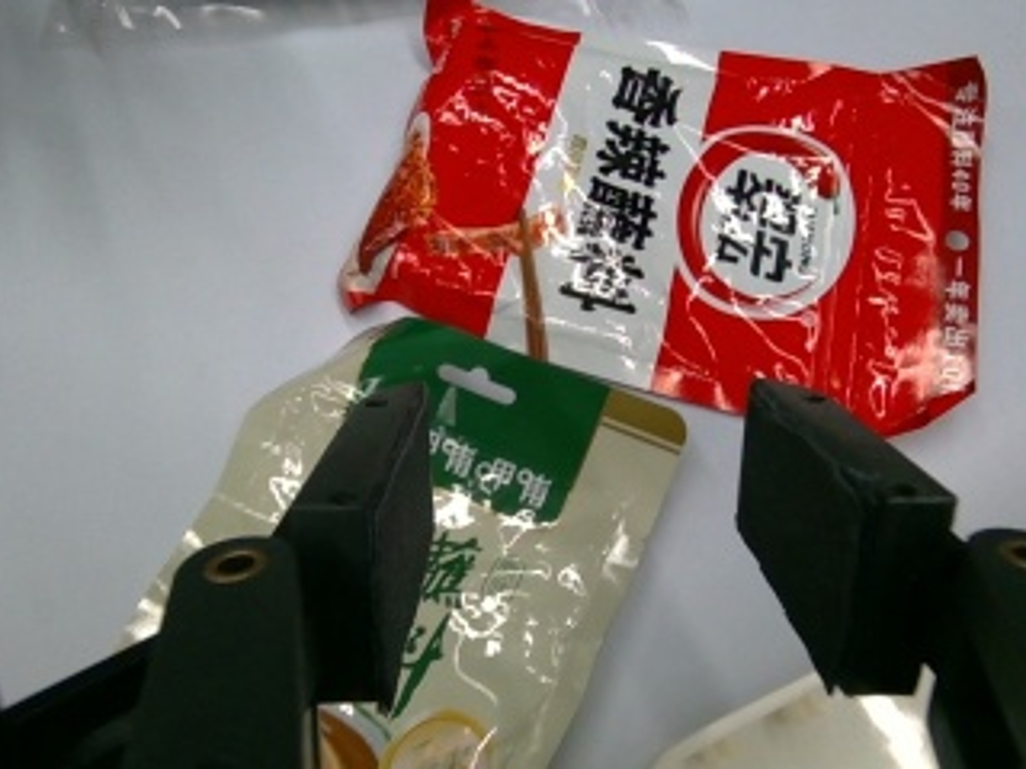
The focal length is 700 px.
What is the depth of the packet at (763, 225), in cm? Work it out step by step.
Actual span ≈ 20.5 cm
Edge pixels: (390, 183), (976, 250)
Apparent span = √((976 - 390)² + (250 - 183)²) = 590 px
Depth = focal length · actual span / apparent span = 700 · 20.5 / 590 = 24.3 cm
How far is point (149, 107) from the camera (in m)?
0.287
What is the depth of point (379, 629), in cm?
7.3
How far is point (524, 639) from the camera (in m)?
0.201
